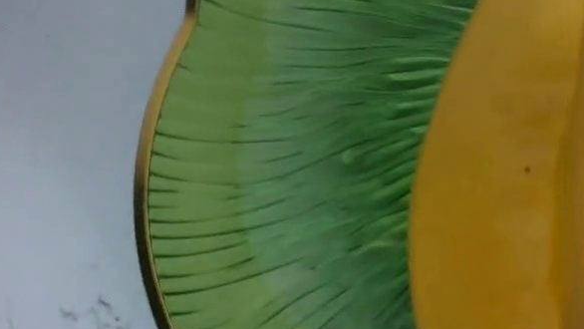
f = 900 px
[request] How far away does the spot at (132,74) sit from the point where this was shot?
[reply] 26.5 centimeters
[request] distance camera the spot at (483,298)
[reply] 14.7 centimeters
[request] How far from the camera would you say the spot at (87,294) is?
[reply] 25.2 centimeters
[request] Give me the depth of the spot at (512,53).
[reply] 15.3 centimeters
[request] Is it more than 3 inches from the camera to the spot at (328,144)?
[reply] Yes
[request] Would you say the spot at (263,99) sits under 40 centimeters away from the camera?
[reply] Yes
